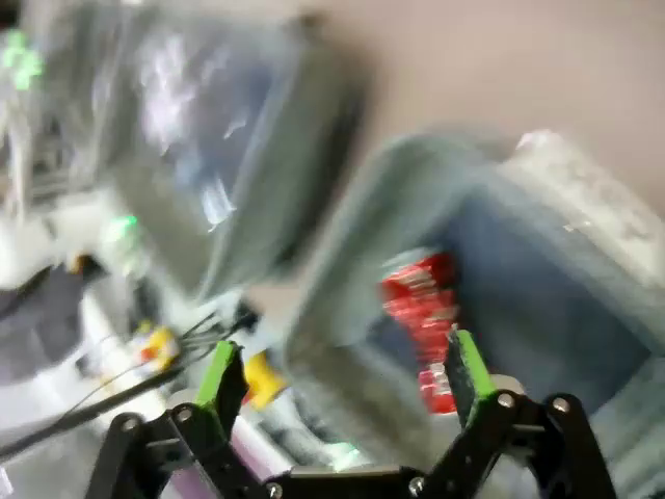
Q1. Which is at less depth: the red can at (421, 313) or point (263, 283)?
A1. The red can at (421, 313).

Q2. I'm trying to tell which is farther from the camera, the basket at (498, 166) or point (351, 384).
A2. Point (351, 384).

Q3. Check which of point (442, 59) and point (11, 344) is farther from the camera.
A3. Point (11, 344).

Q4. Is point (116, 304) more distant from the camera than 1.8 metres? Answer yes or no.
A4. No.

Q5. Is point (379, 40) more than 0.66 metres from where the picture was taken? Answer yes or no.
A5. No.

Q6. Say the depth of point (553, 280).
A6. 0.235 metres.

